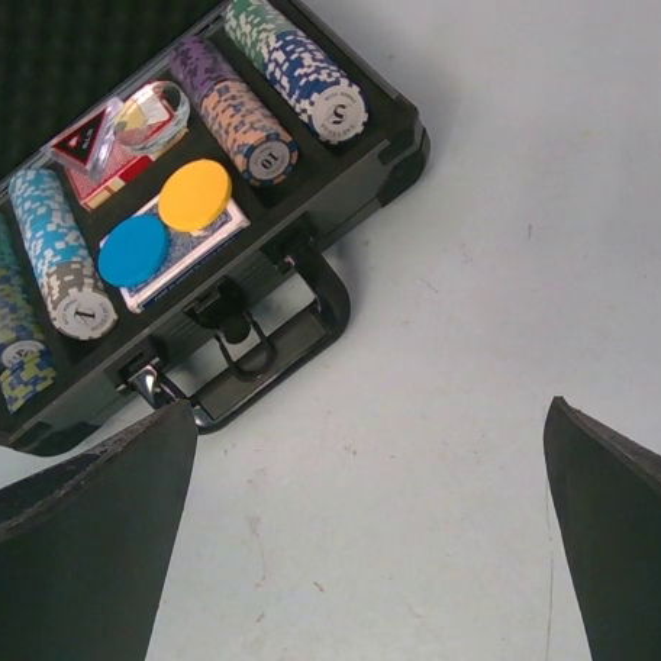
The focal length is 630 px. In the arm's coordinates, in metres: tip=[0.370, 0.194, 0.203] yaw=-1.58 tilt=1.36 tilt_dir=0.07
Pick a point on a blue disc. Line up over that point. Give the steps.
Blue disc: pixel (134, 250)
Going straight down, the gripper lands at: (510, 538)
Offset right in the image ≈ -0.204 m
Offset up in the image ≈ 0.176 m
Image right, in the arm's axes = (cos(yaw), sin(yaw)) = (cos(-1.58), sin(-1.58)) = (-0.009, -1.000)
Image up, in the arm's axes = (-sin(yaw), cos(yaw)) = (1.000, -0.009)
Move = offset right × image right + offset up × image up = -0.204 × (-0.009, -1.000) + 0.176 × (1.000, -0.009) = (0.178, 0.202) m
Goal = tip + move = (0.370, 0.194) + (0.178, 0.202) = (0.548, 0.396) m
Length of the move = √(0.178² + 0.202²) = 0.269 m
Lined up already (within 0.02 m)? 0.269 ≥ 0.02, so no
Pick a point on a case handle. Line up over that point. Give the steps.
Case handle: pixel (283, 341)
Going straight down, the gripper lands at: (510, 538)
Offset right in the image ≈ -0.120 m
Offset up in the image ≈ 0.118 m
Image right, in the arm's axes = (cos(yaw), sin(yaw)) = (cos(-1.58), sin(-1.58)) = (-0.009, -1.000)
Image up, in the arm's axes = (-sin(yaw), cos(yaw)) = (1.000, -0.009)
Move = offset right × image right + offset up × image up = -0.120 × (-0.009, -1.000) + 0.118 × (1.000, -0.009) = (0.119, 0.119) m
Goal = tip + move = (0.370, 0.194) + (0.119, 0.119) = (0.489, 0.313) m
Length of the move = √(0.119² + 0.119²) = 0.168 m
Lined up already (within 0.02 m)? 0.168 ≥ 0.02, so no
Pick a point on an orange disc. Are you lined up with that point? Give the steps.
Orange disc: pixel (194, 196)
Going straight down, the gripper lands at: (510, 538)
Offset right in the image ≈ -0.163 m
Offset up in the image ≈ 0.206 m
Image right, in the arm's axes = (cos(yaw), sin(yaw)) = (cos(-1.58), sin(-1.58)) = (-0.009, -1.000)
Image up, in the arm's axes = (-sin(yaw), cos(yaw)) = (1.000, -0.009)
Move = offset right × image right + offset up × image up = -0.163 × (-0.009, -1.000) + 0.206 × (1.000, -0.009) = (0.207, 0.161) m
Goal = tip + move = (0.370, 0.194) + (0.207, 0.161) = (0.577, 0.355) m
Length of the move = √(0.207² + 0.161²) = 0.262 m
Lined up (within 0.02 m)? 0.262 ≥ 0.02, so no
